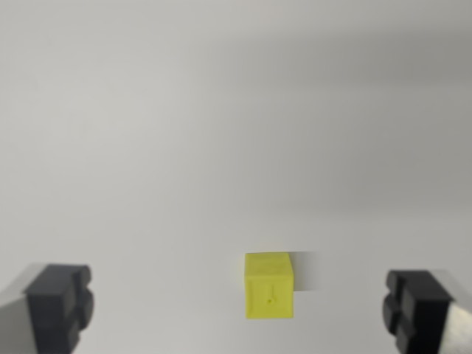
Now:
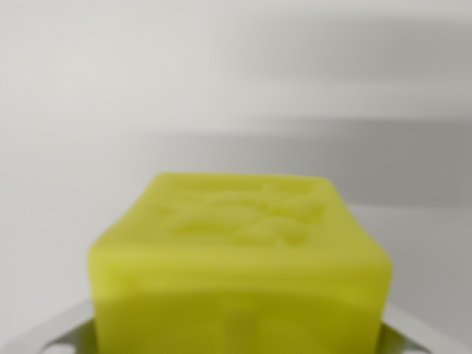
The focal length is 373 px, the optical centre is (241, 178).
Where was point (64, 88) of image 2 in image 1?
[175, 244]
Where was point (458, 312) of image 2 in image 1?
[393, 342]
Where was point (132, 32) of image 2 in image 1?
[210, 216]
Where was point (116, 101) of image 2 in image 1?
[202, 248]
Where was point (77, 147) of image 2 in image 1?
[182, 271]
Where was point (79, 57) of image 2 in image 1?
[183, 230]
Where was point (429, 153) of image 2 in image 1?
[366, 263]
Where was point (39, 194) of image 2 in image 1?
[162, 295]
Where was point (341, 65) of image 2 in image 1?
[315, 225]
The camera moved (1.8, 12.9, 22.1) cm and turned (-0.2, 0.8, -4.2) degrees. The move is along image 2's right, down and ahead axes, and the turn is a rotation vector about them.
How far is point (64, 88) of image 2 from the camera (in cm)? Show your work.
In image 1: (175, 244)
Lens distortion: small
With the camera's turn undone = (175, 244) rotated by (0.2, -0.8, 4.2) degrees = (165, 238)
Disparity in y = 238 - 88 = 150 px
Pixels from centre = 238 - 178 = 60 px
Depth = (focal length * move down - pixels from centre * move ahead) / disparity = (373 * 12.9 - 60 * 22.1) / 150 = (4811.7 - 1326) / 150 = 3485.7 / 150 = 23.2 cm
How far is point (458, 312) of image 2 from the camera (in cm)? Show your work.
In image 1: (393, 342)
Lens distortion: small
With the camera's turn undone = (393, 342) rotated by (0.2, -0.8, 4.2) degrees = (374, 350)
Disparity in x = 374 - 458 = -84 px
Pixels from centre = 374 - 241 = 133 px
Depth = (focal length * move right - pixels from centre * move ahead) / disparity = (373 * 1.8 - 133 * 22.1) / (-84) = (671.4 - 2939.3) / (-84) = -2267.9 / (-84) = 27.0 cm
